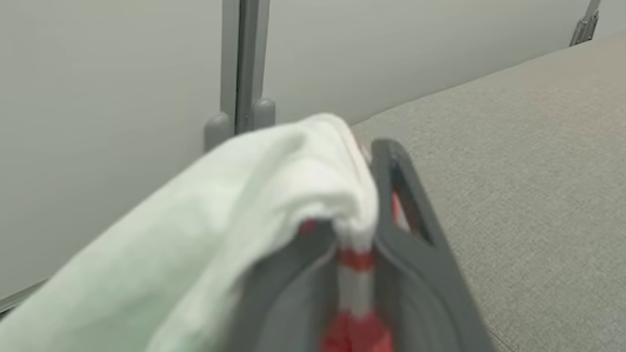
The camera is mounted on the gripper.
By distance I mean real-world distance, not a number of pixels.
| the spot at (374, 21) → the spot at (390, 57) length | 93mm. |
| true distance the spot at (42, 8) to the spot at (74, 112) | 127mm. |
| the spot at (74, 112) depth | 664mm. |
